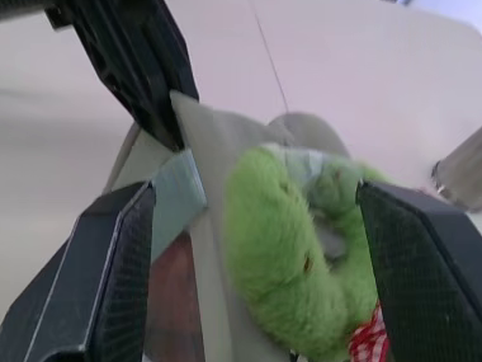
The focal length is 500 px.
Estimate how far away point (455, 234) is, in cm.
7.2
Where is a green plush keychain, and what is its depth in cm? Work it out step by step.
Pixel: (305, 280)
Edges: (296, 351), (305, 150)
Size in pixels = √((305 − 296)² + (351 − 150)²) = 201 px
Physical size ≈ 5.3 cm
Distance = focal length × physical size ÷ size in pixels = 500 × 5.3 ÷ 201 = 13.2 cm
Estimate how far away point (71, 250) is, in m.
0.072
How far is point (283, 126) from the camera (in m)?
0.191
